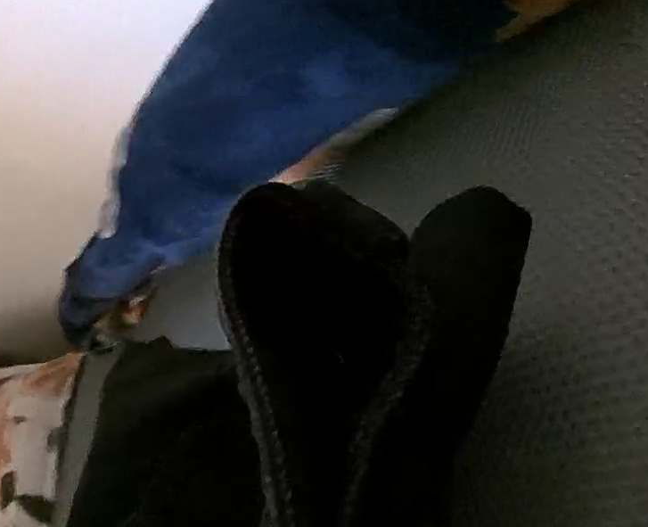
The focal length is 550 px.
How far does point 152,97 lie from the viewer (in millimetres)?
348

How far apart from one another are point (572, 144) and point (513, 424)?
10.9 cm

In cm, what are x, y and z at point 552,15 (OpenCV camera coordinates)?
(10.6, -12.3, 23.0)

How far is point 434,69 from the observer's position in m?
0.265

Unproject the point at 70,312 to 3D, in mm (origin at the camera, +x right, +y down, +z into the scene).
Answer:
(-276, 45, 555)

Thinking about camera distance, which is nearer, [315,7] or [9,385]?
[315,7]

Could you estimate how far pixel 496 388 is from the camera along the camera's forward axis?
0.176m

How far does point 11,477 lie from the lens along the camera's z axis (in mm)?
591

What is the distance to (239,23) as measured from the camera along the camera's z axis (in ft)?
0.926

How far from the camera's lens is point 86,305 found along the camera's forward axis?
53.9cm

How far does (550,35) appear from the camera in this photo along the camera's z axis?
8.99 inches

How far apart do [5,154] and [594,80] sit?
0.538 m

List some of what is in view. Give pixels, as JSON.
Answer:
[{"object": "pants", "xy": [337, 362]}]

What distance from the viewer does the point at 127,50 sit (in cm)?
39.6

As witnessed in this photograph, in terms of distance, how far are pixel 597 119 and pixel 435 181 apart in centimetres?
8.3

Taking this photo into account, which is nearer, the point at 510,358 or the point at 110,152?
the point at 510,358

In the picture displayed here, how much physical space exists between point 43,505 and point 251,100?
57.5 cm

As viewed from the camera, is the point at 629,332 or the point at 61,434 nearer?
the point at 629,332
